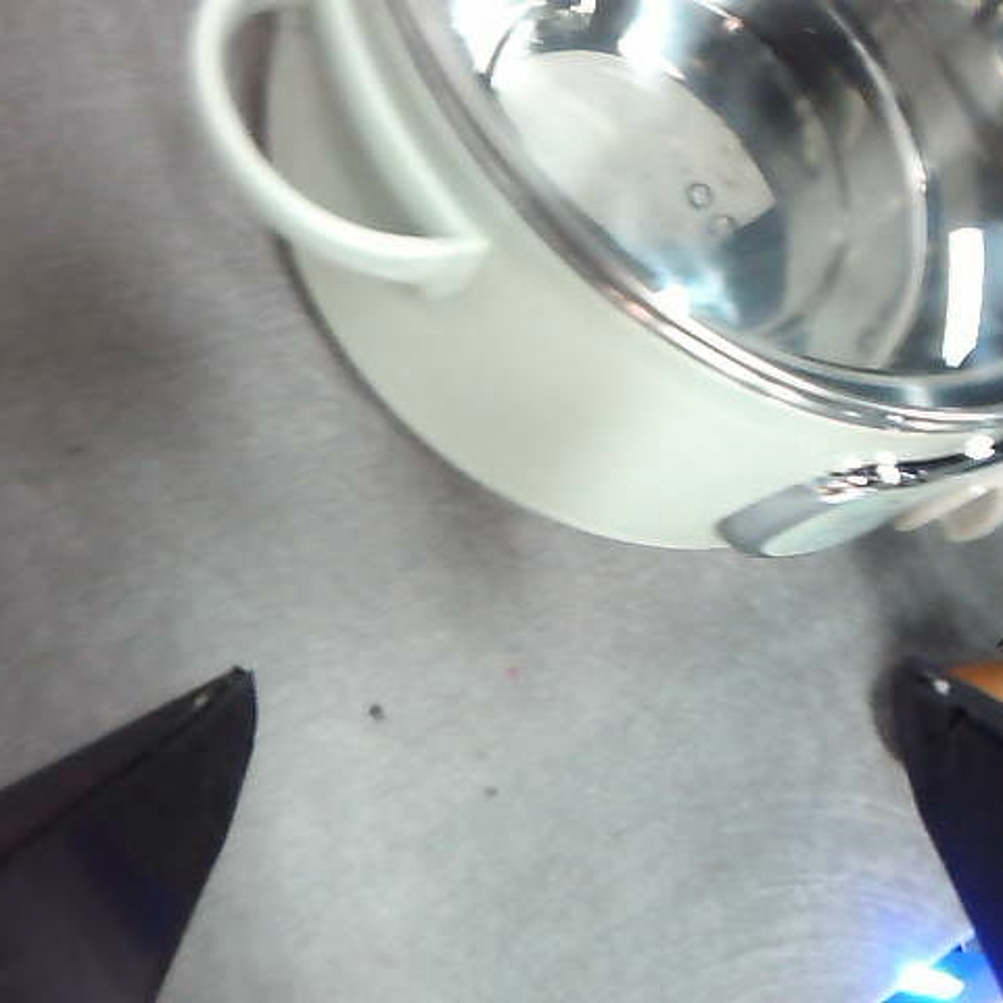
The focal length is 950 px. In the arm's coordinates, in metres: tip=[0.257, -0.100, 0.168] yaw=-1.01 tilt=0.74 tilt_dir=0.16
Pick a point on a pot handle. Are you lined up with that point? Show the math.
Pot handle: pixel (437, 266)
Going straight down, the gripper lands at: (389, 756)
Offset right in the picture ≈ -0.014 m, ignoring height (the point only appears right of the landing spot because of the viewpoint)
Offset up in the picture ≈ 0.088 m
Picture right, in the arm's axes = (cos(yaw), sin(yaw)) = (cos(-1.01), sin(-1.01)) = (0.532, -0.847)
Picture up, in the arm's axes = (-sin(yaw), cos(yaw)) = (0.847, 0.532)
Move = offset right × picture right + offset up × picture up = -0.014 × (0.532, -0.847) + 0.088 × (0.847, 0.532) = (0.067, 0.059) m
New position = tip + move = (0.257, -0.100) + (0.067, 0.059) = (0.324, -0.041) m
Distance to move = √(0.067² + 0.059²) = 0.089 m
Lined up (within 0.02 m)? 0.089 ≥ 0.02, so no
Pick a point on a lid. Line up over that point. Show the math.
Lid: pixel (905, 210)
Going straight down, the gripper lands at: (389, 756)
Offset right in the picture ≈ 0.159 m
Offset up in the picture ≈ 0.184 m
Picture right, in the arm's axes = (cos(yaw), sin(yaw)) = (cos(-1.01), sin(-1.01)) = (0.532, -0.847)
Picture up, in the arm's axes = (-sin(yaw), cos(yaw)) = (0.847, 0.532)
Move = offset right × picture right + offset up × picture up = 0.159 × (0.532, -0.847) + 0.184 × (0.847, 0.532) = (0.240, -0.037) m
New position = tip + move = (0.257, -0.100) + (0.240, -0.037) = (0.497, -0.137) m
Distance to move = √(0.240² + (-0.037)²) = 0.243 m
Lined up to begin with (within 0.02 m)? 0.243 ≥ 0.02, so no
